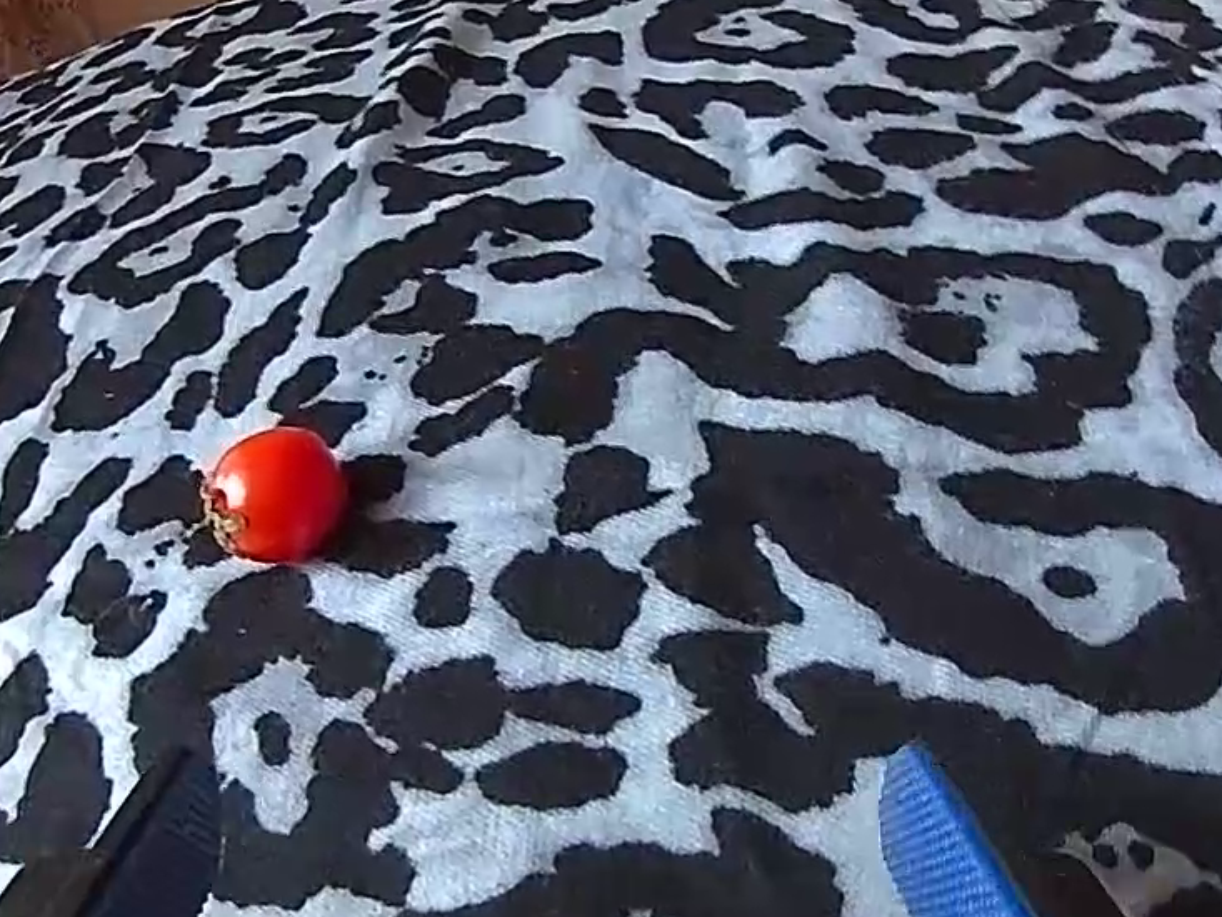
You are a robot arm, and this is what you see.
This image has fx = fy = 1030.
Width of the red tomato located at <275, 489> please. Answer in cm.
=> It's about 2.8 cm across.
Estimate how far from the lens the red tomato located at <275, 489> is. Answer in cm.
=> Looks like 19.1 cm.
